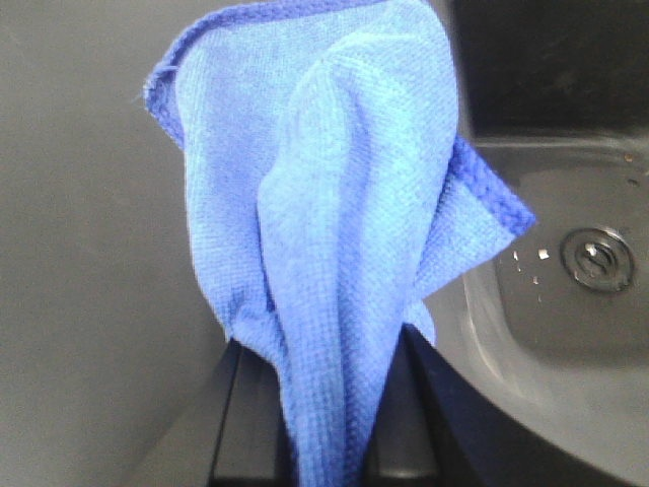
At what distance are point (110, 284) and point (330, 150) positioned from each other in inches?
11.42

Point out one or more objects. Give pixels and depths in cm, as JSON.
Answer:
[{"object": "blue cloth", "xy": [335, 203], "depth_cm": 10.1}, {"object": "grey sink basin", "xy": [568, 346], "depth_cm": 64.0}]

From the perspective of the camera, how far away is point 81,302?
341 millimetres

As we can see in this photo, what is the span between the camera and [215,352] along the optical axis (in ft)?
1.071

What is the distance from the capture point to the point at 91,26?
1.548 ft

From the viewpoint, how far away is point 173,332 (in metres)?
0.332

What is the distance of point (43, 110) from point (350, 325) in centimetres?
42.1

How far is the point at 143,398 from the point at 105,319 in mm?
60

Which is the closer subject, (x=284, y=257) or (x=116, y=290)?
(x=284, y=257)

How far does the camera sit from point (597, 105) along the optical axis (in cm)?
69.9

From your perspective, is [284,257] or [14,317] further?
[14,317]

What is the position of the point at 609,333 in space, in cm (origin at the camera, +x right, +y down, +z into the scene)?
(36.4, 14.0, 65.1)

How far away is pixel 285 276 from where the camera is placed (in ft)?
0.324

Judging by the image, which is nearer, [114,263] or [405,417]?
[405,417]

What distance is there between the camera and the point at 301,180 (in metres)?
0.104

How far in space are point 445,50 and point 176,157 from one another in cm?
32.1

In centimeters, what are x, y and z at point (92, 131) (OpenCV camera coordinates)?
(-18.7, -7.5, 41.3)

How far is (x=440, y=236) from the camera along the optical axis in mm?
115
